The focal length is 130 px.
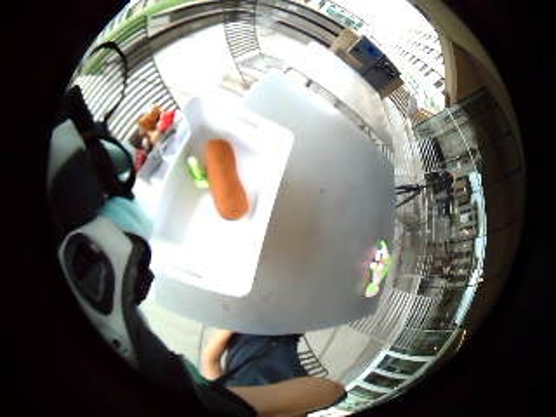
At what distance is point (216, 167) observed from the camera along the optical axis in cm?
25.1

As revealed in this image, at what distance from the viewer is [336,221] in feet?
1.53

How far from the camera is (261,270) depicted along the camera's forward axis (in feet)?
1.17

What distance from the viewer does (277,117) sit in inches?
17.53

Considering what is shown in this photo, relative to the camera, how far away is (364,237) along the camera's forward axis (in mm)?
503

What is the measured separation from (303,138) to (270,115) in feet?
0.50

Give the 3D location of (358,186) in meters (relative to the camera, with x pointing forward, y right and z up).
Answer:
(0.533, 0.341, 0.062)

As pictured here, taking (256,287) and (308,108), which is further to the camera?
(308,108)

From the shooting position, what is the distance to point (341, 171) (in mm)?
510

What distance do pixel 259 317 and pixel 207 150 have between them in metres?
0.50

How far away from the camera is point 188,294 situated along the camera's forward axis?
0.27 m

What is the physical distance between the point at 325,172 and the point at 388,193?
1.510ft

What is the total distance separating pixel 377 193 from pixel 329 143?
1.187 feet

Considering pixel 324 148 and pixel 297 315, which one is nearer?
pixel 297 315

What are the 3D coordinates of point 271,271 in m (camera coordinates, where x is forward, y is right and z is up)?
(0.364, -0.031, -0.214)

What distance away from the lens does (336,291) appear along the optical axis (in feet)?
1.38

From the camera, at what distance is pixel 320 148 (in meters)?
0.49

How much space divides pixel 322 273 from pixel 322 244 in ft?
0.35

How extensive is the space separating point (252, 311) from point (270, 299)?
0.07m

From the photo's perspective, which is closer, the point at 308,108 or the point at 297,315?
the point at 297,315

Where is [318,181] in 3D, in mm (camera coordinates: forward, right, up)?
(465, 133, 70)
